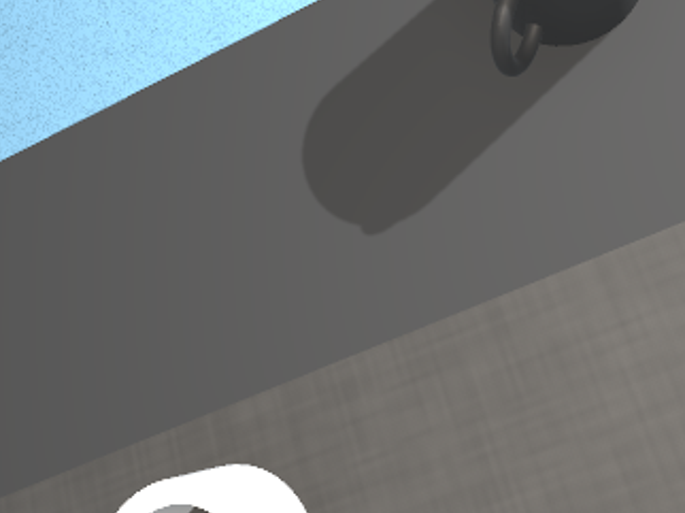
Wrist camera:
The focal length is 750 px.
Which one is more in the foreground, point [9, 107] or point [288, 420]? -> point [288, 420]
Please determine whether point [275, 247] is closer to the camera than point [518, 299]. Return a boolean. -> false
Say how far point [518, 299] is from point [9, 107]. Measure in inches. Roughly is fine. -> approx. 56 in
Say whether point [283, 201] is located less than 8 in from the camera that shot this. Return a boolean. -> false
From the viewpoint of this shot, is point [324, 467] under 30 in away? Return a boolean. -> true
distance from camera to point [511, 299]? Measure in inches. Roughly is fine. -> approx. 15 in
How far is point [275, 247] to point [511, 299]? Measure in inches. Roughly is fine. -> approx. 6 in
